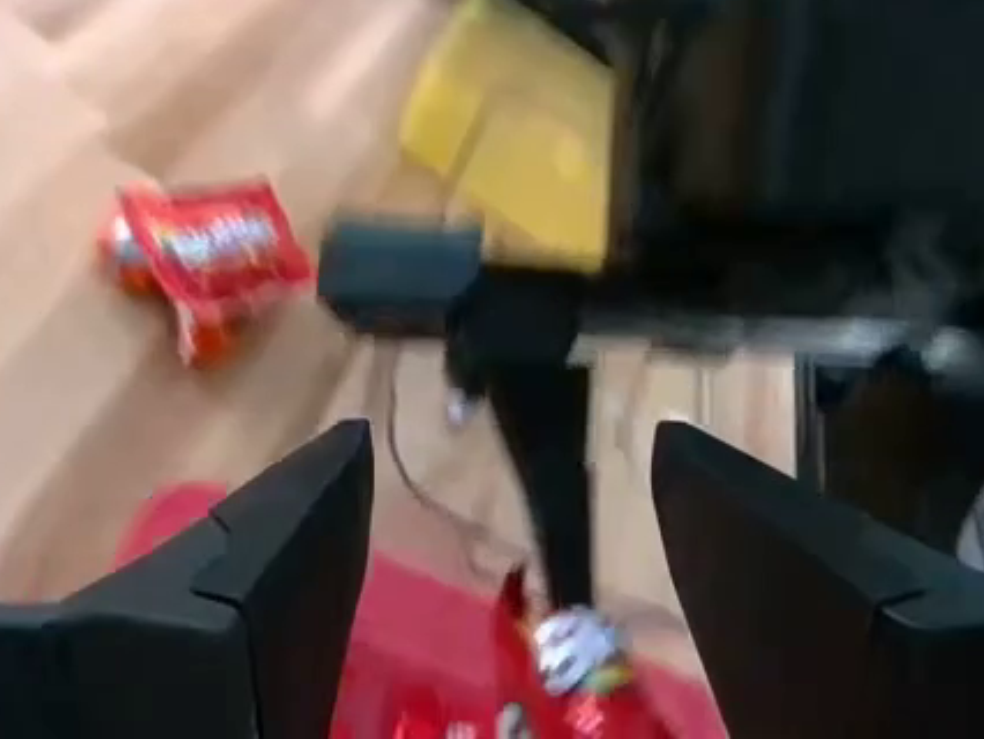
> How far do the arm's fingertips sit from the top red packet at pixel (213, 234)? Answer in inches.
About 11.0 inches.
> Quick one: fingertip distance to the yellow tray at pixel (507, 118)? Answer in inches.
About 15.2 inches.
